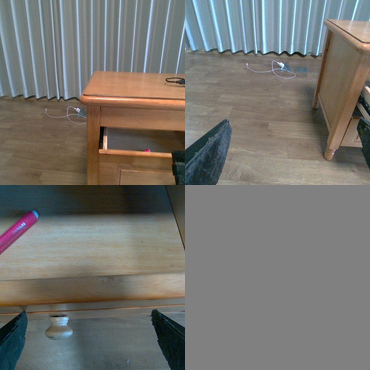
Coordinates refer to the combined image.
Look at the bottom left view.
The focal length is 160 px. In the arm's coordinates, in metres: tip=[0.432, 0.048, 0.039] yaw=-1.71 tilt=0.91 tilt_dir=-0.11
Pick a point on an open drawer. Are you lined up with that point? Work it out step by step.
Open drawer: pixel (78, 290)
Going straight down, the gripper lands at: (86, 314)
Offset right in the picture ≈ -0.005 m
Offset up in the picture ≈ 0.010 m
Picture right, in the arm's axes = (cos(yaw), sin(yaw)) = (cos(-1.71), sin(-1.71)) = (-0.139, -0.990)
Picture up, in the arm's axes = (-sin(yaw), cos(yaw)) = (0.990, -0.139)
Move = offset right * picture right + offset up * picture up = -0.005 * (-0.139, -0.990) + 0.010 * (0.990, -0.139) = (0.011, 0.004) m
New position = tip + move = (0.432, 0.048) + (0.011, 0.004) = (0.443, 0.052) m
Length of the move = sqrt(0.011^2 + 0.004^2) = 0.012 m
Lined up (within 0.02 m)? 0.012 < 0.02, so yes
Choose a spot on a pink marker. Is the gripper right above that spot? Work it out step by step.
Pink marker: pixel (0, 243)
Going straight down, the gripper lands at: (86, 314)
Offset right in the picture ≈ -0.105 m
Offset up in the picture ≈ 0.098 m
Picture right, in the arm's axes = (cos(yaw), sin(yaw)) = (cos(-1.71), sin(-1.71)) = (-0.139, -0.990)
Picture up, in the arm's axes = (-sin(yaw), cos(yaw)) = (0.990, -0.139)
Move = offset right * picture right + offset up * picture up = -0.105 * (-0.139, -0.990) + 0.098 * (0.990, -0.139) = (0.112, 0.090) m
New position = tip + move = (0.432, 0.048) + (0.112, 0.090) = (0.544, 0.138) m
Length of the move = sqrt(0.112^2 + 0.090^2) = 0.144 m
Lined up (within 0.02 m)? 0.144 >= 0.02, so no
